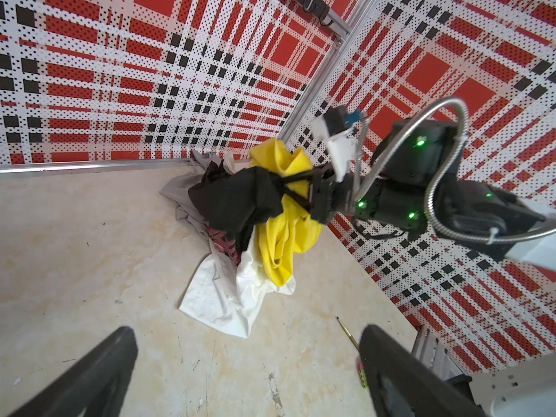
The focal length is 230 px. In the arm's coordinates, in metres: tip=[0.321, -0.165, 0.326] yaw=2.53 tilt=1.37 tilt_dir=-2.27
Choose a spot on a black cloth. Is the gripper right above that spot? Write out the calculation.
Black cloth: at (235, 205)
Where the gripper would land: below the picture
Error right in the picture ≈ 0.052 m
Error up in the picture ≈ 0.294 m
Picture right, in the arm's axes = (cos(yaw), sin(yaw)) = (cos(2.53), sin(2.53)) = (-0.819, 0.574)
Picture up, in the arm's axes = (-sin(yaw), cos(yaw)) = (-0.574, -0.819)
Move = error right × picture right + error up × picture up = 0.052 × (-0.819, 0.574) + 0.294 × (-0.574, -0.819) = (-0.211, -0.211) m
Target = tip + move = (0.321, -0.165) + (-0.211, -0.211) = (0.110, -0.376) m
Distance to move = √((-0.211)² + (-0.211)²) = 0.298 m
Lined up (within 0.02 m)? 0.298 ≥ 0.02, so no
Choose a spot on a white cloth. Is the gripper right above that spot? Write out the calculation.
White cloth: at (219, 299)
Where the gripper would land: below the picture
Error right in the picture ≈ 0.079 m
Error up in the picture ≈ 0.199 m
Picture right, in the arm's axes = (cos(yaw), sin(yaw)) = (cos(2.53), sin(2.53)) = (-0.819, 0.574)
Picture up, in the arm's axes = (-sin(yaw), cos(yaw)) = (-0.574, -0.819)
Move = error right × picture right + error up × picture up = 0.079 × (-0.819, 0.574) + 0.199 × (-0.574, -0.819) = (-0.179, -0.118) m
Target = tip + move = (0.321, -0.165) + (-0.179, -0.118) = (0.142, -0.283) m
Distance to move = √((-0.179)² + (-0.118)²) = 0.214 m
Lined up (within 0.02 m)? 0.214 ≥ 0.02, so no
